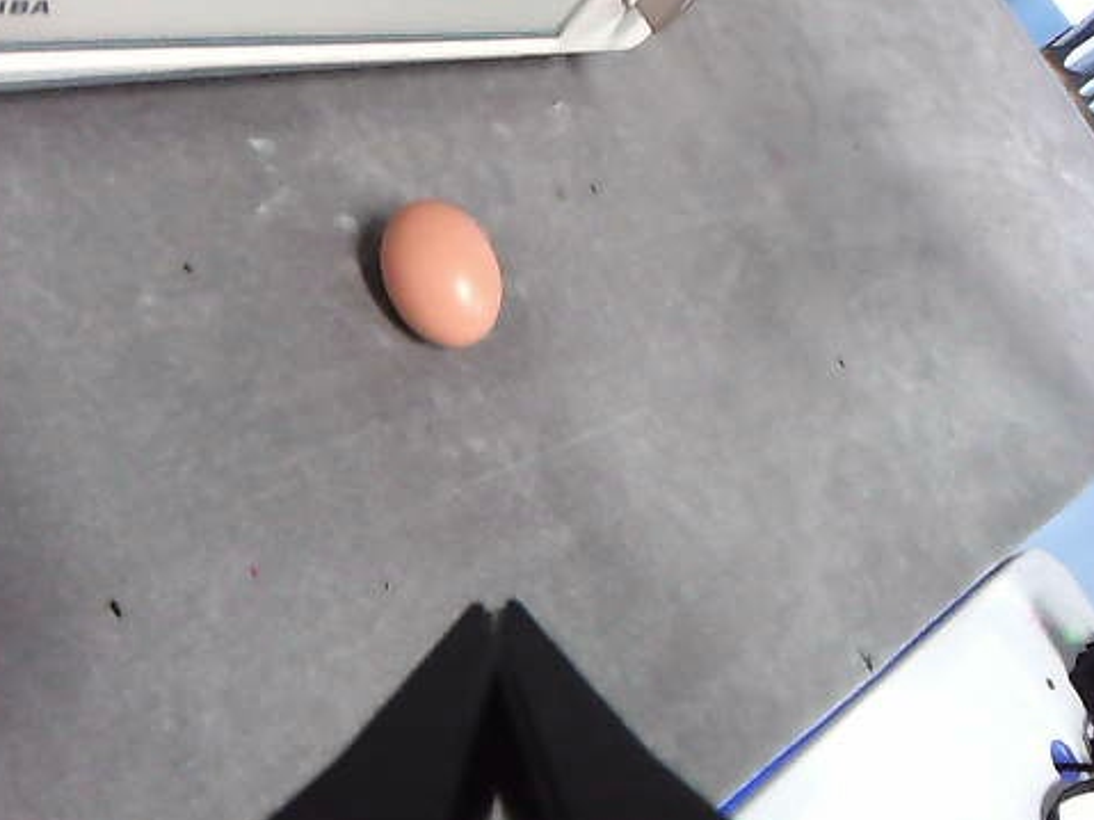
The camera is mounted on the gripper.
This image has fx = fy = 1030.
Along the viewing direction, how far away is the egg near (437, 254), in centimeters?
38.5 centimeters.

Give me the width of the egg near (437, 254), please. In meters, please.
0.044 meters.

